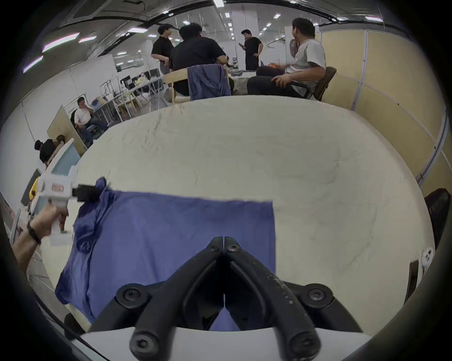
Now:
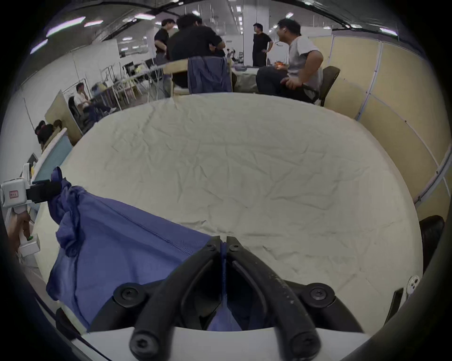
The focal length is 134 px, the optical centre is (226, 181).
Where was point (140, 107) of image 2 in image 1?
[146, 115]
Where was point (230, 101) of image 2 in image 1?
[232, 103]
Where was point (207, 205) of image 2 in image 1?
[222, 189]
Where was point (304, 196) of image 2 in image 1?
[308, 176]
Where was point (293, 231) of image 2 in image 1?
[303, 205]
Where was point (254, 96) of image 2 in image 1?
[254, 97]
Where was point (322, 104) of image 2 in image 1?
[318, 99]
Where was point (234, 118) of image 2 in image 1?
[237, 117]
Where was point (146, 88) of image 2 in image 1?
[147, 99]
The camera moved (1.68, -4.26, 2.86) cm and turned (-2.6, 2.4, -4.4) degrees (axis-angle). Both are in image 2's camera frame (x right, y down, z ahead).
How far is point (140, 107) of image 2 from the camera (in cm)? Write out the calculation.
Match in image 1: (146, 115)
Lens distortion: too large to triangulate
Estimated depth: about 66.3 cm
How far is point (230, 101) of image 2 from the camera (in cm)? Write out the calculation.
Match in image 1: (232, 103)
Lens distortion: too large to triangulate
Estimated depth: about 56.5 cm
